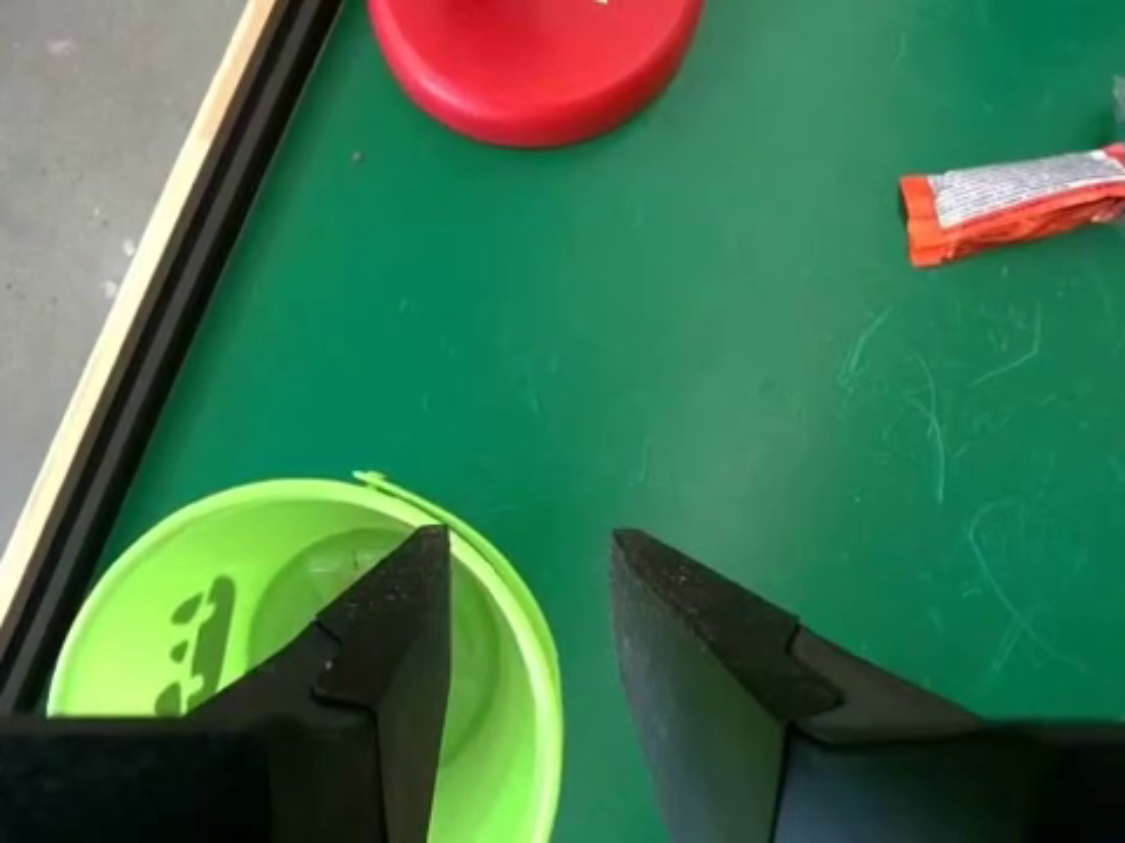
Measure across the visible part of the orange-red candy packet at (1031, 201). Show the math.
True size ≈ 3.1 cm
Edge pixels: (1026, 163), (1037, 237)
Size in pixels = √((1037 − 1026)² + (237 − 163)²) = 75 px
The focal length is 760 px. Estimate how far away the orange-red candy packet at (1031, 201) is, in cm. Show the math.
Distance from the camera = focal length × true size ÷ size in pixels = 760 × 3.1 ÷ 75 = 31.4 cm
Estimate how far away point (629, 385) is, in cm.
32.8
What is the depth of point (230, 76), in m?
0.337
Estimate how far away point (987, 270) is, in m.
0.321
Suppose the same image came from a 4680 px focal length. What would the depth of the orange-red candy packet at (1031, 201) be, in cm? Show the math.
Distance from the camera = focal length × true size ÷ size in pixels = 4680 × 3.1 ÷ 75 = 193.4 cm
